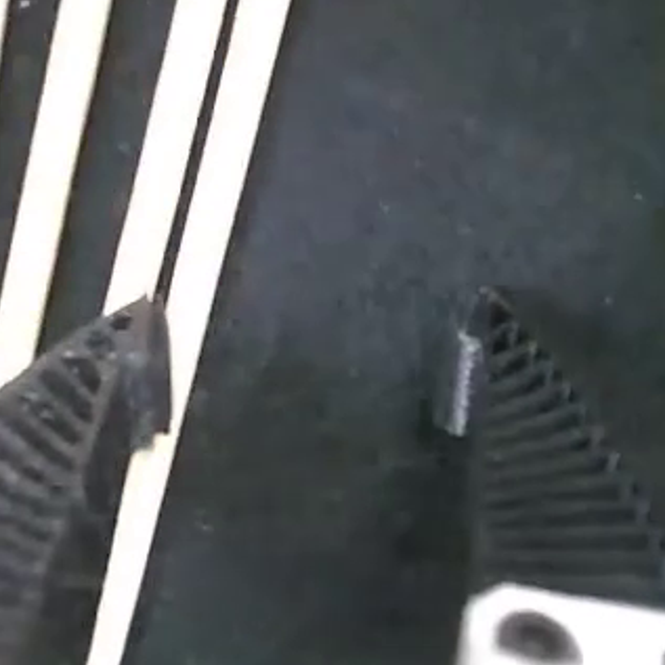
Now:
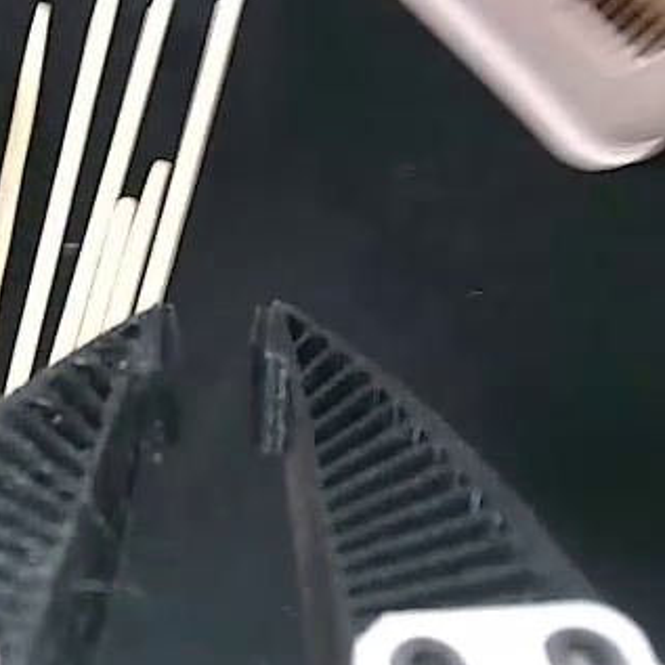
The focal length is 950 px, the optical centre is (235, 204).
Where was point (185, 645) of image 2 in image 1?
out of view
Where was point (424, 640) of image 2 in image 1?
on the gripper
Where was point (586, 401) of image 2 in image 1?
out of view
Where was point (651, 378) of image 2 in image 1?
out of view
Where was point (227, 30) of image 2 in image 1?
out of view
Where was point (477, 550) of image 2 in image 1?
on the gripper
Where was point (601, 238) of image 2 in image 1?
out of view
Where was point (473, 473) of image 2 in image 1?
on the gripper
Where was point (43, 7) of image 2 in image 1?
out of view
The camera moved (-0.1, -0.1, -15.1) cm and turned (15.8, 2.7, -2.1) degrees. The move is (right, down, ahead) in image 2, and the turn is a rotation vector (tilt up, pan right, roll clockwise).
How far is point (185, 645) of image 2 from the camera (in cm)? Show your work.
In image 1: out of view, so can't triangulate
Depth ≈ 26.2 cm
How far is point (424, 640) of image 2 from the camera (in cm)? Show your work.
In image 1: it moves with the camera, so can't triangulate
Depth ≈ 7.7 cm
